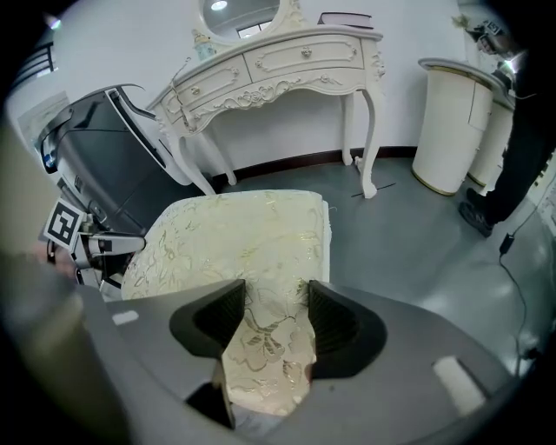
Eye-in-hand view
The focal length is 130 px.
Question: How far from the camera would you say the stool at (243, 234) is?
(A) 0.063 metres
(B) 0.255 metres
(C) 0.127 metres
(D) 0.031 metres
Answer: (C) 0.127 metres

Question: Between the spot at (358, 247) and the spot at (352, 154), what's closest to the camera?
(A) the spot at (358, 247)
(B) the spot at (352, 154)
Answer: (A) the spot at (358, 247)

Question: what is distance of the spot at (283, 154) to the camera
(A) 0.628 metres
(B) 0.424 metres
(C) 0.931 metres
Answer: (C) 0.931 metres

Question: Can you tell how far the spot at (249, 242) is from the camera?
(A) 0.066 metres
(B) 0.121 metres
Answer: (B) 0.121 metres

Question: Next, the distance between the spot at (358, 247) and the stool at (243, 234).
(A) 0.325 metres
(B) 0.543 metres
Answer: (B) 0.543 metres

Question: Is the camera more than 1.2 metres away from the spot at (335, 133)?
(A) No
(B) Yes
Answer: (A) No

